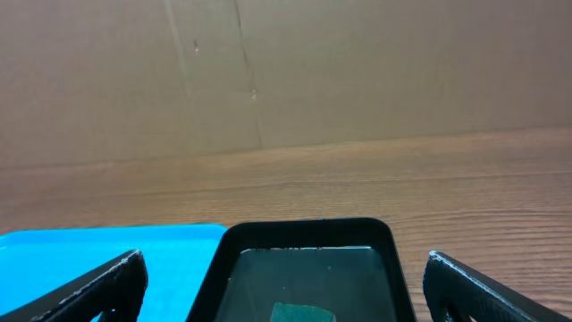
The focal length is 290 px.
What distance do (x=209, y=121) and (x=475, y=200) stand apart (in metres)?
0.519

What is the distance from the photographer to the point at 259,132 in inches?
25.44

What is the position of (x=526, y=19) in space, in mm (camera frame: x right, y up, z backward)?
(416, 240, -491)

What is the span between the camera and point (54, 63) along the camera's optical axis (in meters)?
0.644

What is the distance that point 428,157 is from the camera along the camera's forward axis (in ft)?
1.682

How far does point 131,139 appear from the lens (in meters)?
0.700

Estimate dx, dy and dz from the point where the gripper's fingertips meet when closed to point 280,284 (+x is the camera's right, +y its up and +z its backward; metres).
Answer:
(-0.003, -0.099, -0.216)

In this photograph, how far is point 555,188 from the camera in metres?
0.388

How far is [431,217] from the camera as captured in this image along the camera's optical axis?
0.373 metres

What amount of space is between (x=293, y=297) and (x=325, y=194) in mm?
195

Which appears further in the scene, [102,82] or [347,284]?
[102,82]

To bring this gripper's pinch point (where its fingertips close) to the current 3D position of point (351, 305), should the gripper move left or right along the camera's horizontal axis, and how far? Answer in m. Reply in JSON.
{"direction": "right", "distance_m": 0.065}

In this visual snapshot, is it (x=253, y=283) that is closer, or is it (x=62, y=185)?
(x=253, y=283)

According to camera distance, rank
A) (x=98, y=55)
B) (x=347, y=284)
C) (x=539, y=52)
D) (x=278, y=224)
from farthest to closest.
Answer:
(x=98, y=55)
(x=539, y=52)
(x=278, y=224)
(x=347, y=284)

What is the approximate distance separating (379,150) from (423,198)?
17.2cm

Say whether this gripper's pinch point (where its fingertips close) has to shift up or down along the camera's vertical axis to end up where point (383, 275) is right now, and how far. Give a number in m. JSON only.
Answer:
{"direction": "down", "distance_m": 0.085}

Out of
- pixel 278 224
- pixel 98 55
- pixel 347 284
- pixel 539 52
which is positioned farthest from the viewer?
pixel 98 55

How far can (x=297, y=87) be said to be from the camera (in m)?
0.593

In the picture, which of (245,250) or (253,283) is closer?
(253,283)

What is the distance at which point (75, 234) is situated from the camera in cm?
44.4

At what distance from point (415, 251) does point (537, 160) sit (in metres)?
0.301

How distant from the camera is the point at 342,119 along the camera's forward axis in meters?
0.607

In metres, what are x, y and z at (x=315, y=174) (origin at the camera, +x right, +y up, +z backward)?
(0.058, -0.027, -0.521)

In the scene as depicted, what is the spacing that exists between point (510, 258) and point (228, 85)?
0.538 meters

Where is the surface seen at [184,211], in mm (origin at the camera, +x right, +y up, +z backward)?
(-163, -85, -478)

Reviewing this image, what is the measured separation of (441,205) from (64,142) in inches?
33.49

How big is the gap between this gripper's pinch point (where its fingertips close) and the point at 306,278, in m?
0.238
